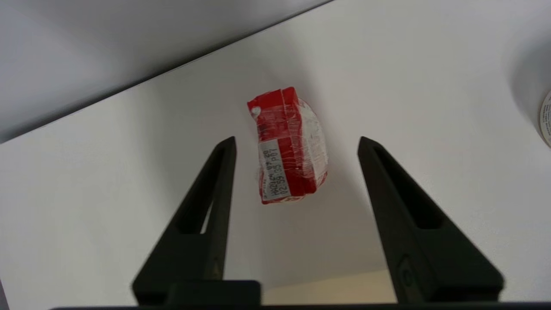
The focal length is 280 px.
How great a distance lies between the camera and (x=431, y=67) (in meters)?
0.198

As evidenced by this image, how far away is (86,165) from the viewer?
234 millimetres

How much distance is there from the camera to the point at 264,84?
0.214 meters

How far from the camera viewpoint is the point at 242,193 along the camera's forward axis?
215 millimetres

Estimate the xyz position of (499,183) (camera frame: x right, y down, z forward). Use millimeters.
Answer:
(152, 17, 191)

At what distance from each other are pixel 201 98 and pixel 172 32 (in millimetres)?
52

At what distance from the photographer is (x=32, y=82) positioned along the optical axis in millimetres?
191

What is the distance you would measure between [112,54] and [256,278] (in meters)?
0.192

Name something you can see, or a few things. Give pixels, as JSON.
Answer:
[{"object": "milk", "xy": [288, 146]}]

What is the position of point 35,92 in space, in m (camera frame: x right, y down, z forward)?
(-0.181, -0.049, 0.204)

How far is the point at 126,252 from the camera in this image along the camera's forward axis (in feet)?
0.748

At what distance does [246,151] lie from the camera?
0.215 m

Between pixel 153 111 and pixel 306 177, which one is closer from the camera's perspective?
pixel 306 177

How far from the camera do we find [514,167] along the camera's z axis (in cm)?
19.0

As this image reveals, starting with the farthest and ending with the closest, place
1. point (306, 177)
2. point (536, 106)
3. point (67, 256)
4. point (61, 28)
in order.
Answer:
point (67, 256)
point (536, 106)
point (61, 28)
point (306, 177)

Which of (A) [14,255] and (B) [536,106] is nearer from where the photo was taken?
(B) [536,106]

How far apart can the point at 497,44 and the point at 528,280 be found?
16.4 centimetres

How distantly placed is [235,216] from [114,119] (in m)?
0.131
